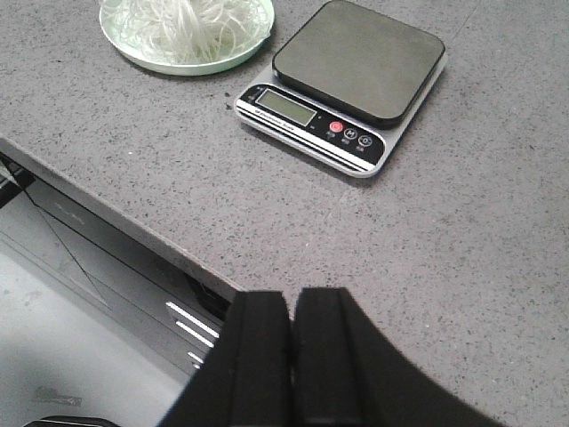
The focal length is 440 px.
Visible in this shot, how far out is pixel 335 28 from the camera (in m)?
0.450

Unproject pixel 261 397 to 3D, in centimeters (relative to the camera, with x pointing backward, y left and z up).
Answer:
(-7.3, 0.3, -3.2)

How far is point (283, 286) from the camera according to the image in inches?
12.93

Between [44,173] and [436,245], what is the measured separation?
340mm

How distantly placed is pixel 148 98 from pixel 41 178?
0.399 ft

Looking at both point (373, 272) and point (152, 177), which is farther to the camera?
point (152, 177)

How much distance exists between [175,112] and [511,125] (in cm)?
33.3

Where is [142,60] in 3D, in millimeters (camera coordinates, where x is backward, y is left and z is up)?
(-429, 135, 138)

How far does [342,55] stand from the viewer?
42.8 cm

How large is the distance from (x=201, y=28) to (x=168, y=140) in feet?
0.368

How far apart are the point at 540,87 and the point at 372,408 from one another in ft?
1.683

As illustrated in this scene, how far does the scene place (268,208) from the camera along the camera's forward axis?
1.200ft

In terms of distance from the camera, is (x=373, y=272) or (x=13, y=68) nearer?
(x=373, y=272)

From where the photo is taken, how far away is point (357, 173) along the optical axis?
1.204 feet

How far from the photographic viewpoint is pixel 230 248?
0.343 m

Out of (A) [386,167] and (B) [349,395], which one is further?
(A) [386,167]

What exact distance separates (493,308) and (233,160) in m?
0.242

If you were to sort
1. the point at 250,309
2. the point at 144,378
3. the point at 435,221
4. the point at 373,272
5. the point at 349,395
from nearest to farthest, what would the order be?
the point at 349,395, the point at 250,309, the point at 373,272, the point at 435,221, the point at 144,378

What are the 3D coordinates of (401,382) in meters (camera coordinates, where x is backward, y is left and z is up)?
(-0.075, -0.020, -0.030)

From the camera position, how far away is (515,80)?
482mm

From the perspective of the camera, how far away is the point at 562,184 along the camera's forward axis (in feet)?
1.327

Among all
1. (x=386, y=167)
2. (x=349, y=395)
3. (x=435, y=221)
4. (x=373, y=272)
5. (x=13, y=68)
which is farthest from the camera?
(x=13, y=68)

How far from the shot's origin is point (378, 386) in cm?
7.3
